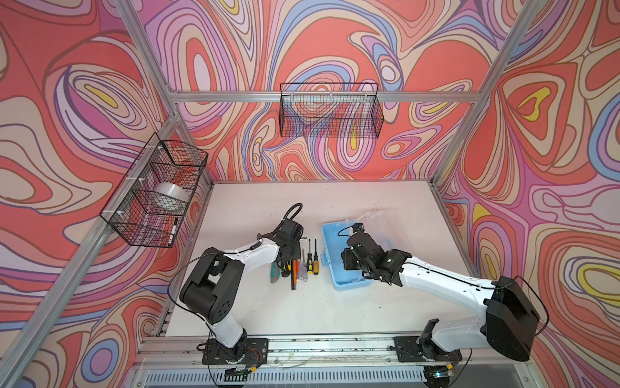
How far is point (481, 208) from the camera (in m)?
0.93
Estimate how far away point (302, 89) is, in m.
0.93
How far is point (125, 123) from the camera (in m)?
0.72
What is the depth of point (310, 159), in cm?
119.0
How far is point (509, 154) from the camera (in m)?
0.81
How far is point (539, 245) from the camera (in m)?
0.69
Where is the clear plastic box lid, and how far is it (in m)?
(380, 225), 0.958 m
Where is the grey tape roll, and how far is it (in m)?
(167, 197), 0.707 m
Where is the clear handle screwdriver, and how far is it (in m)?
(303, 267), 0.925 m
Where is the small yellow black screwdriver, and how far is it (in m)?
(309, 255), 0.957 m
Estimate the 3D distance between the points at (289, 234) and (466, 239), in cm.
79.8
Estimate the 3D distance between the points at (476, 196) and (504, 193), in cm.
14.9
